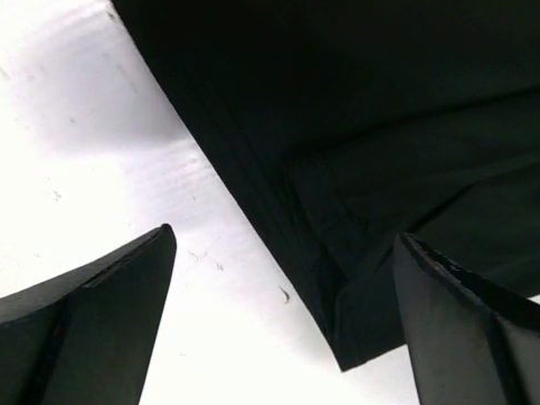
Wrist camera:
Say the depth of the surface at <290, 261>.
0.215 m
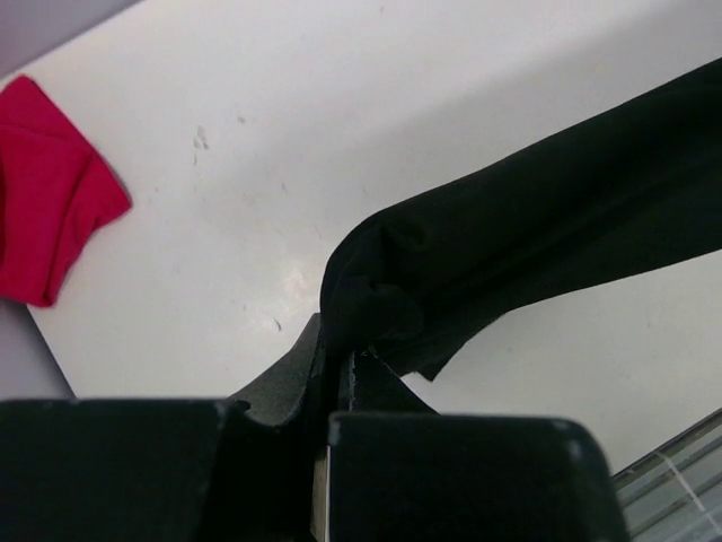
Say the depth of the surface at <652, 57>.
0.481 m
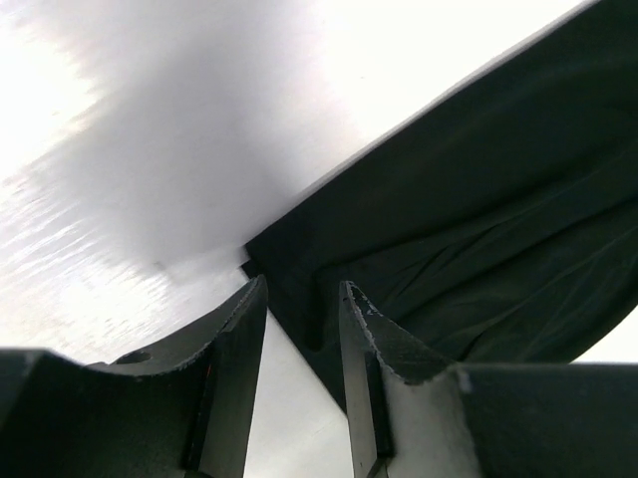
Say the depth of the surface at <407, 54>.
0.171 m
